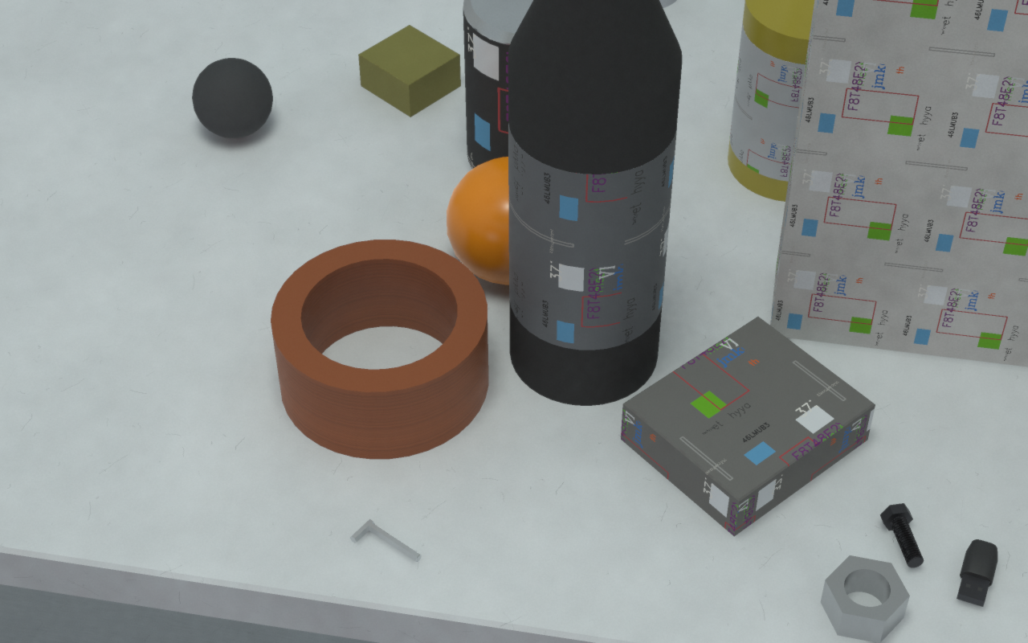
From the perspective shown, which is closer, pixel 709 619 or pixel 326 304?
pixel 709 619

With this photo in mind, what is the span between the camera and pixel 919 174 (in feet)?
2.61

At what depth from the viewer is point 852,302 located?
85.8cm

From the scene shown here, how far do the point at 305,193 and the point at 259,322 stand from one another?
0.341 ft

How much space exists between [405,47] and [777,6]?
24.3 centimetres

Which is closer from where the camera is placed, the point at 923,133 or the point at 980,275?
the point at 923,133

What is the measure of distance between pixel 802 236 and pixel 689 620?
19.9 cm

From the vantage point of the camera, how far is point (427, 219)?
3.116 feet

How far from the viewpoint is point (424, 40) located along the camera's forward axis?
1.03m

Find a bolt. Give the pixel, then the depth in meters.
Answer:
[903,532], 0.783 meters

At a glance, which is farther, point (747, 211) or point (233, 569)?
point (747, 211)

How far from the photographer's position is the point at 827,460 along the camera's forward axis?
81.5 cm

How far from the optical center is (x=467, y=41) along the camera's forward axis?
0.91 m

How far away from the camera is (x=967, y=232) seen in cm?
81.4

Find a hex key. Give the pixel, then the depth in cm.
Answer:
(385, 538), 78.9 cm

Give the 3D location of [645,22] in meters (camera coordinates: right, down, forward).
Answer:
(0.055, -0.125, 0.714)

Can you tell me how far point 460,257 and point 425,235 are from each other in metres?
0.06

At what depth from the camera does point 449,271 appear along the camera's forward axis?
85.0 cm

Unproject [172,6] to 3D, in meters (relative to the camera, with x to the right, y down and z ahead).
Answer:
(-0.218, -0.201, 1.095)
